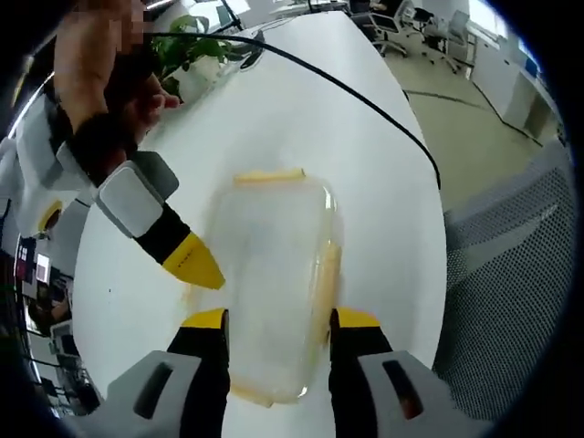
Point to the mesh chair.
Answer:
[512,283]

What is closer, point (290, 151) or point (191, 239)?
point (191, 239)

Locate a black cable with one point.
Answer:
[364,99]

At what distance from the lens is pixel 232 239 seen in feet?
0.76

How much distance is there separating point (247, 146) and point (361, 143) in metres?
0.17

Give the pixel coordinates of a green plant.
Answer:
(196, 55)

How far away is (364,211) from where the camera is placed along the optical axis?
0.19 metres

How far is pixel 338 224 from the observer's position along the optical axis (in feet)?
0.65

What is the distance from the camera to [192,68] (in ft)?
1.18

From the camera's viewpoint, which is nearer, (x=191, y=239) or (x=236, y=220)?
(x=191, y=239)

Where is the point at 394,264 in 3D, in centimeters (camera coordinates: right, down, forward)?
(10.4, 4.2, 16.4)

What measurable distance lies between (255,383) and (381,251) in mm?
200

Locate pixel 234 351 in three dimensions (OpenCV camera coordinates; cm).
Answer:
(-6.0, 14.9, 17.8)

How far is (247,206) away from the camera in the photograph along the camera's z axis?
0.24 metres

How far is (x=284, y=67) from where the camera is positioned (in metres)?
0.38

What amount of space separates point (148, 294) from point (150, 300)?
0.01 m

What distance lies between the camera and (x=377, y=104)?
24.6 centimetres

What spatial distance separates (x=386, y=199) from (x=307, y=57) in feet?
1.52

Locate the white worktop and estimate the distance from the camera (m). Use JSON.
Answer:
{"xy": [310, 127], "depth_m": 0.263}

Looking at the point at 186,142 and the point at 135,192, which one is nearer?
the point at 135,192

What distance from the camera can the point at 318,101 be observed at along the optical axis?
284 mm
